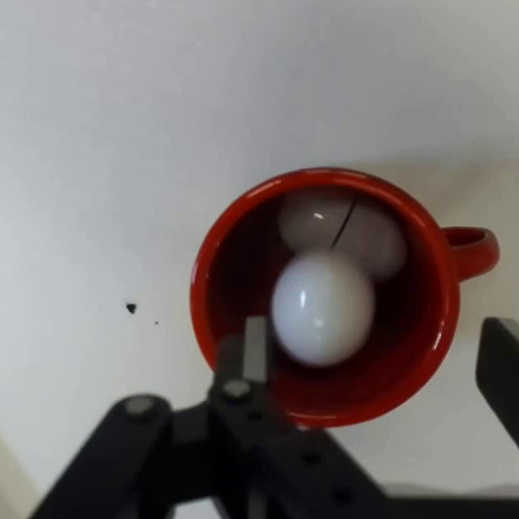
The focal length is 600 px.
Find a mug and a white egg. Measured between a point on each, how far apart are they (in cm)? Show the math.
Mug: pixel (342, 394), depth ≈ 22.4 cm
White egg: pixel (324, 289), depth ≈ 22.3 cm
Offset in the image plane ≈ 3.9 cm
Depth offset = 22.4 - 22.3 = 0.1 cm
Distance = √(offset in the image plane² + depth offset²) = √(3.9² + 0.1²) = 3.9 cm
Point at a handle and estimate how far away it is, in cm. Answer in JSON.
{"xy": [474, 242], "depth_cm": 22.5}
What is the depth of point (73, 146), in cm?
27.5
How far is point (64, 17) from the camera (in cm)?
26.1
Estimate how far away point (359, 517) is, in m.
0.083
